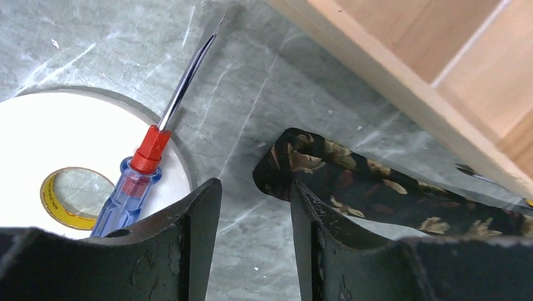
fingertips to the blue-and-red screwdriver at column 141, row 172: 5.8 centimetres
left or right from the gripper to the tape roll at column 69, row 130: left
the wooden tray at column 439, row 52 side-to-side offset relative to the gripper: 8.1 centimetres right
TCP approach distance the tape roll at column 69, row 130: 1.4 centimetres
forward gap from fingertips along the tool axis to the wooden tray at column 439, row 52: 2.7 centimetres
